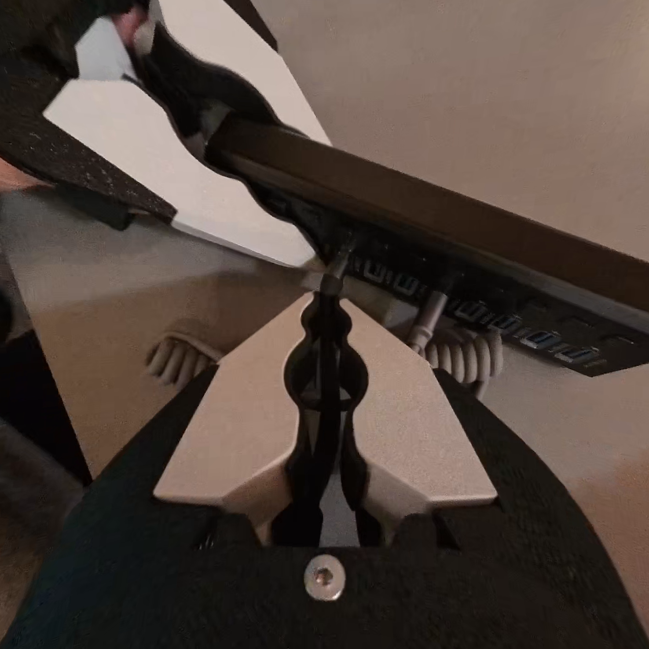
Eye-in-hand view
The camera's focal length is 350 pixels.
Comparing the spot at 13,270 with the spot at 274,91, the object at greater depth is the spot at 13,270.
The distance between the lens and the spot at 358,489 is 0.073 metres.
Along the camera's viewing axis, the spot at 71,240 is 0.175 metres out.
